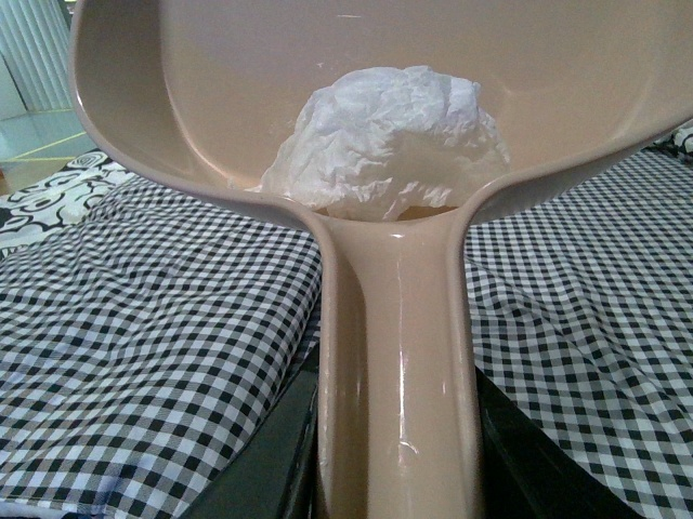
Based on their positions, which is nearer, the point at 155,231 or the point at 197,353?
the point at 197,353

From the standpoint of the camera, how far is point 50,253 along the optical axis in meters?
0.62

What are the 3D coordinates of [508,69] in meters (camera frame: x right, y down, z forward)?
(0.065, -0.079, 0.172)

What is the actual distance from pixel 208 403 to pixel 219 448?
0.04 meters

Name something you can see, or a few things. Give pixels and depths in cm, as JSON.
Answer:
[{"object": "checked bedsheet", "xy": [130, 358], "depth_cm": 44.1}, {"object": "pale pinkish-beige dustpan", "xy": [217, 87], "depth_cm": 19.2}, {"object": "trash", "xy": [386, 135], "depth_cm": 11.4}]

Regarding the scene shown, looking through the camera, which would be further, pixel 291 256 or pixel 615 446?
pixel 291 256

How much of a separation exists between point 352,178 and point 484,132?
0.05 meters

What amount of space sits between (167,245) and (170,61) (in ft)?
1.52

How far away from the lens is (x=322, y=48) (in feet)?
0.61

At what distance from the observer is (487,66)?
0.17m

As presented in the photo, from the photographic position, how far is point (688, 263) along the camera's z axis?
62.6cm

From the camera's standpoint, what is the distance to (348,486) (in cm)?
7.4

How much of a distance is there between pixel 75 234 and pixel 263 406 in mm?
483

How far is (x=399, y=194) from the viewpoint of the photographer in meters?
0.12

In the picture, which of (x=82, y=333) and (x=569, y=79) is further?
(x=82, y=333)

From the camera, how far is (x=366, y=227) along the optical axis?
103mm

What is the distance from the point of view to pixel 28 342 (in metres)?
0.45

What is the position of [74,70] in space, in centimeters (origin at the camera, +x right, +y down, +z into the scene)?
(-9.9, -7.1, 15.6)
